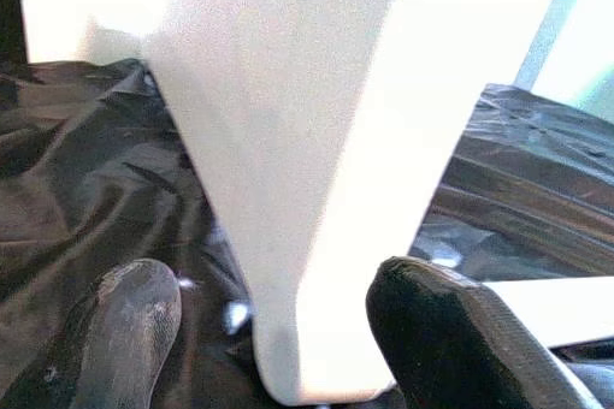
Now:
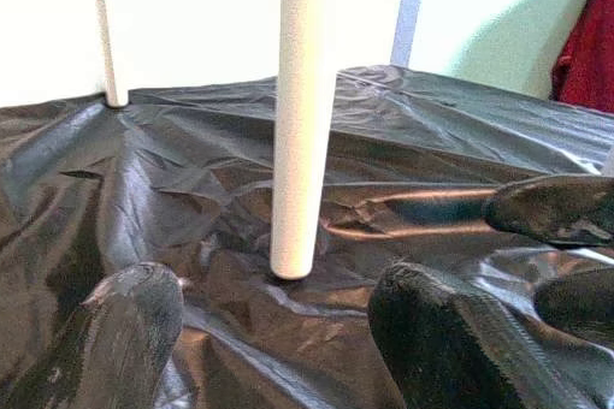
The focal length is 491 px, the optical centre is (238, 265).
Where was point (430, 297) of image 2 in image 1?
on the gripper
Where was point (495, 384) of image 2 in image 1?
on the gripper
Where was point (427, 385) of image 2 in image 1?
on the gripper
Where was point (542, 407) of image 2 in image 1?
on the gripper
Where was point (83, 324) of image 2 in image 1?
on the gripper
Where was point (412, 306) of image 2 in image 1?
on the gripper
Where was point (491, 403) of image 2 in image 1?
on the gripper
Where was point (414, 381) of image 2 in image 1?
on the gripper
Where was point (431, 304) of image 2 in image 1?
on the gripper
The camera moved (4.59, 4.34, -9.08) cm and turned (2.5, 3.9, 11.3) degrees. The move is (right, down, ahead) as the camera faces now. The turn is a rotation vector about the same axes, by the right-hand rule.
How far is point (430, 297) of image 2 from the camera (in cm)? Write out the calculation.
Same point in image 1: it moves with the camera, so can't triangulate
Depth by eye ≈ 7.8 cm
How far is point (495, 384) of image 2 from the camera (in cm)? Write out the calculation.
Same point in image 1: it moves with the camera, so can't triangulate
Depth by eye ≈ 6.2 cm
